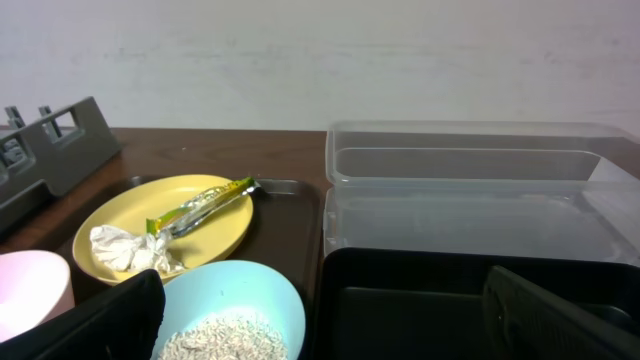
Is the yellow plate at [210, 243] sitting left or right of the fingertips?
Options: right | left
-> left
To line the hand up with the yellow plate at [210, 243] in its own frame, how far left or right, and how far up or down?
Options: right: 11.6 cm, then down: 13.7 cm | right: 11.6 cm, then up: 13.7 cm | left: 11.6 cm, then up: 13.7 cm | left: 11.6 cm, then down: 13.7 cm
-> left: 11.6 cm, then down: 13.7 cm
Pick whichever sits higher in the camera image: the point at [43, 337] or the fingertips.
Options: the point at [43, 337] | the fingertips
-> the fingertips
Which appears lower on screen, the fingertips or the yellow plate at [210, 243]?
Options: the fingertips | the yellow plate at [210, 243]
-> the fingertips
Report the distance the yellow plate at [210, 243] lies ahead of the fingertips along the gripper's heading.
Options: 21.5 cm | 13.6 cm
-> 21.5 cm
